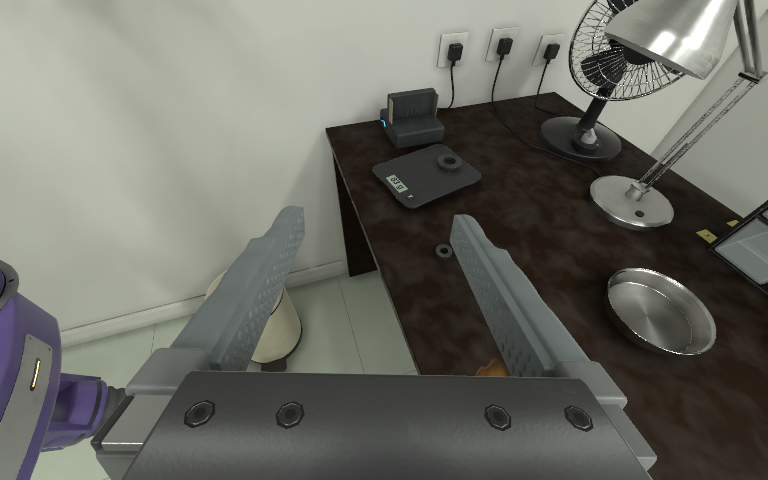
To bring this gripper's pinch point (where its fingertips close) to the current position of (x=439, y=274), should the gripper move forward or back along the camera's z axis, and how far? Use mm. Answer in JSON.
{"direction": "forward", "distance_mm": 398}

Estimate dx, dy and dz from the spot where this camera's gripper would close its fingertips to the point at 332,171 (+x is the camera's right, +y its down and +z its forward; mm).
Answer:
(-174, -226, 872)

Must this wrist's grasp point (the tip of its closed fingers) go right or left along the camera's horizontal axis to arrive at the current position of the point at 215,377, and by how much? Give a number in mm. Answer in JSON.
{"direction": "left", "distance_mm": 30}

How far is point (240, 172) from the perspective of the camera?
3.064 ft

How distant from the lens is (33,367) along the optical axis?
419 mm

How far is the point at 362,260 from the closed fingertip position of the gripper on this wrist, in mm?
1245

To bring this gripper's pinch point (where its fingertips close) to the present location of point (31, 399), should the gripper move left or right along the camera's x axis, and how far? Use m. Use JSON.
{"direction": "left", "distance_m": 0.465}

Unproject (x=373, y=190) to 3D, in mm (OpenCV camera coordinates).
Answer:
(-25, -116, 713)

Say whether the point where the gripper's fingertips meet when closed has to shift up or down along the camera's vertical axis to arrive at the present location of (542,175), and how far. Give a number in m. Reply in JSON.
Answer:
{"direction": "up", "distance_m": 0.152}

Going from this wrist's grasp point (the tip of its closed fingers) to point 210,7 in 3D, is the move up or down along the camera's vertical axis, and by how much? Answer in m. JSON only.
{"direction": "up", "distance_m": 0.478}

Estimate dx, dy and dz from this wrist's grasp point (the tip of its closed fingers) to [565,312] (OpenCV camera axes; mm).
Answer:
(313, 133, 351)

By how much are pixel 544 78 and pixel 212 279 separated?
4.770 ft

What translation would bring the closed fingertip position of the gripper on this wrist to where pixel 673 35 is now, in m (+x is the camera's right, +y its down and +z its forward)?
(0.322, -0.217, 0.167)

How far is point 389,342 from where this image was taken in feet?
4.182

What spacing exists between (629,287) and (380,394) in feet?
2.140

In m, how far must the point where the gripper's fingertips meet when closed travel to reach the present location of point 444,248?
0.449

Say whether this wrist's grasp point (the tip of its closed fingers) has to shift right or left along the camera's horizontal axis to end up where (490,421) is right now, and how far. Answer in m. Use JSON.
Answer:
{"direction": "right", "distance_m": 0.022}

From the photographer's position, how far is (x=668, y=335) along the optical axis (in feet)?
1.585

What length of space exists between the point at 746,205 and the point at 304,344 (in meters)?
1.970

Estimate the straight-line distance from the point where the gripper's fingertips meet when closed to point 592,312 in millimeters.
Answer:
520
